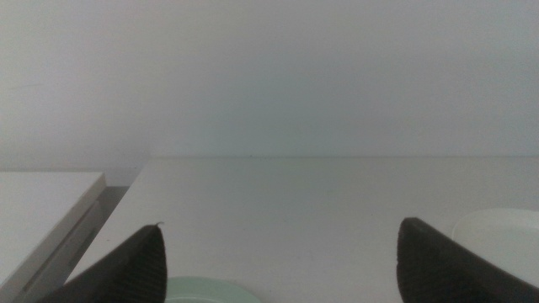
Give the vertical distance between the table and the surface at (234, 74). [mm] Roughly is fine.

142

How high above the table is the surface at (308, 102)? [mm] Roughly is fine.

98

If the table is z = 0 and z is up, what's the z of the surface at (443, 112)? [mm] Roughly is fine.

78

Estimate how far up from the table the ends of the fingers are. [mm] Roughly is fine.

200

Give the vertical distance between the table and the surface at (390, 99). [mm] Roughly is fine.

100

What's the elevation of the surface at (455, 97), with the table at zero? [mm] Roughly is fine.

102

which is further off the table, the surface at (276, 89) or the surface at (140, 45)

surface at (140, 45)

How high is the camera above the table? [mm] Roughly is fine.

277

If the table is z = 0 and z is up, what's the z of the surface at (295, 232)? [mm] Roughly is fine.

0

